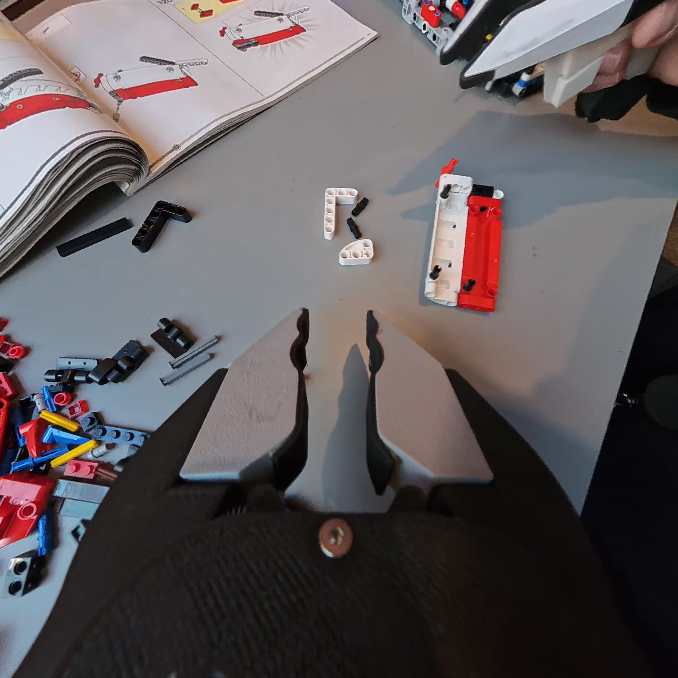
Of the spot at (186, 369) and the spot at (174, 19), the lower depth value goes to the spot at (186, 369).
Between the spot at (477, 673) and the spot at (174, 19), the distance is 43.7 cm.
Relative to the camera, the spot at (353, 158) sits at a depth of 22.8 cm.
